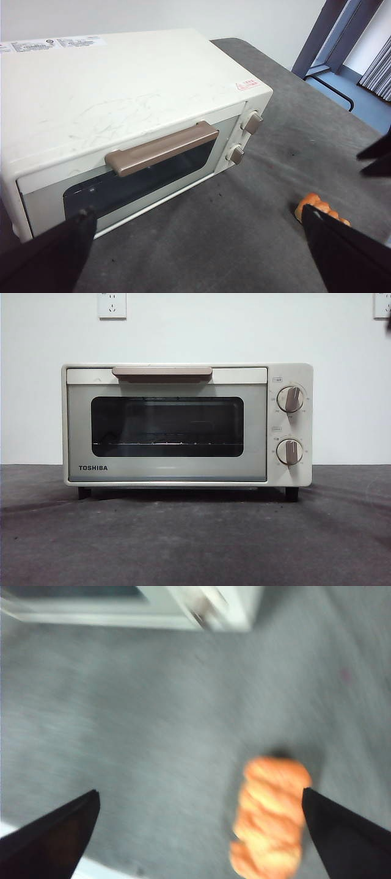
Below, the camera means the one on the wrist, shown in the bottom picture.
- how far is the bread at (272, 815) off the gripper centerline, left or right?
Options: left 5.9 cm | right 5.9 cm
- right 5.9 cm
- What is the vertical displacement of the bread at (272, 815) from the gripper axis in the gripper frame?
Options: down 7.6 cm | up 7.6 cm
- down 7.6 cm
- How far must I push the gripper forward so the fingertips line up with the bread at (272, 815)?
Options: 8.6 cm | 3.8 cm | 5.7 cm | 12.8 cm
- 8.6 cm
